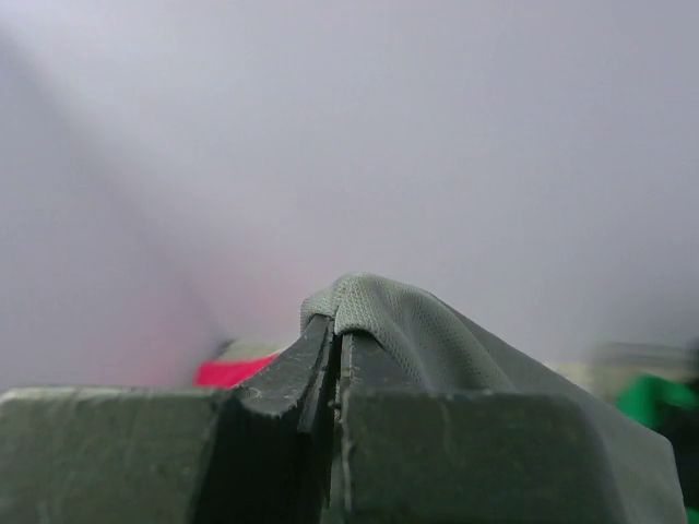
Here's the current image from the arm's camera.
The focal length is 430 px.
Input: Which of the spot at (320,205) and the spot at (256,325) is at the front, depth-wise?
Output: The spot at (320,205)
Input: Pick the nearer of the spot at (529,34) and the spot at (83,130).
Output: The spot at (529,34)
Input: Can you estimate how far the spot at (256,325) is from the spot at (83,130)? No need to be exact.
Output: 57 cm
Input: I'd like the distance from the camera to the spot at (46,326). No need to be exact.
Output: 77 cm
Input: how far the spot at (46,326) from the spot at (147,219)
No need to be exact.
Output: 30 cm
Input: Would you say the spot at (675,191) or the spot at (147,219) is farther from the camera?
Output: The spot at (147,219)
